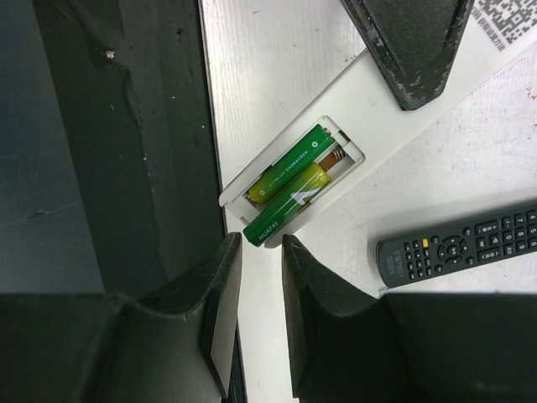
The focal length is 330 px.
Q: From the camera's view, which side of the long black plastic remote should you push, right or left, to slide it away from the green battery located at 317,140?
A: left
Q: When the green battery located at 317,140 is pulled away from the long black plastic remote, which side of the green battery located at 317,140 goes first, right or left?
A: left
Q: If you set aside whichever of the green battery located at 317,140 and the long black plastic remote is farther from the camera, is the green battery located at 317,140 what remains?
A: yes
